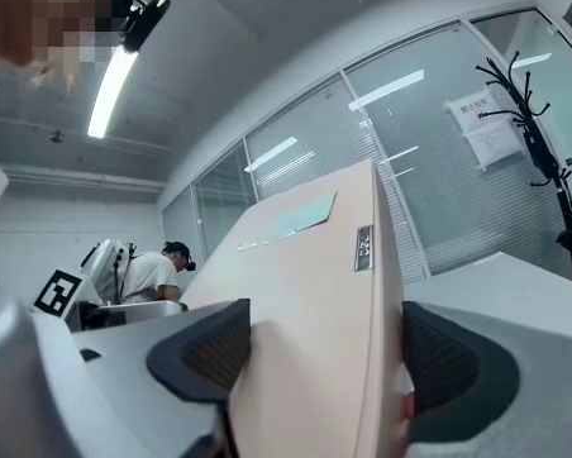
Of the surface at (249,200) and the surface at (453,99), which is a longer way from the camera?
The surface at (249,200).
Distance between the surface at (276,338) and the surface at (411,96) please
Give it in cm. No need to be exact.
Approximately 141 centimeters.
Tell me the distance between the surface at (453,99) and the surface at (167,171). Give it in cm. No need to be exact.
Approximately 355 centimeters.
distance the surface at (437,171) and the surface at (249,99)
Give it in cm. No need to be exact.
Approximately 178 centimeters.
Please determine whether the surface at (167,171) is closer to the camera than the surface at (276,338). (Y/N)
N.
Estimate the camera's range to the surface at (437,171). Give it in cm. No need to be exact.
Approximately 84 centimeters.
Camera-to-surface at (411,96) range (cm)? No need to be exact.
Approximately 86 centimeters.
Tell me the distance between the camera and the surface at (249,99). Give it in cm. No need to be exact.
Approximately 166 centimeters.
